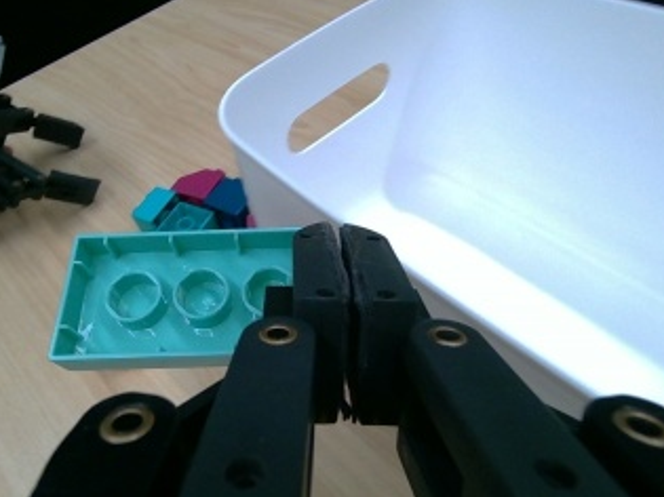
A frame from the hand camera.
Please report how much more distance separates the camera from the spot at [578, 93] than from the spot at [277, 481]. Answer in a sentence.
The depth offset of the spot at [578, 93] relative to the spot at [277, 481] is 20.8 cm.
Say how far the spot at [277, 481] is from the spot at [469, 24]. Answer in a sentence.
The distance separating the spot at [277, 481] and the spot at [469, 24] is roughly 28.5 cm.
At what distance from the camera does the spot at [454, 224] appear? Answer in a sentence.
The distance between the lens and the spot at [454, 224] is 32.7 cm.
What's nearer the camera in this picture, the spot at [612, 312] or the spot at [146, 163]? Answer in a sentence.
Of the spot at [612, 312] and the spot at [146, 163], the one in front from the camera's view is the spot at [612, 312].
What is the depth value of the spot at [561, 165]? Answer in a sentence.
The photo places the spot at [561, 165] at a depth of 28.7 cm.
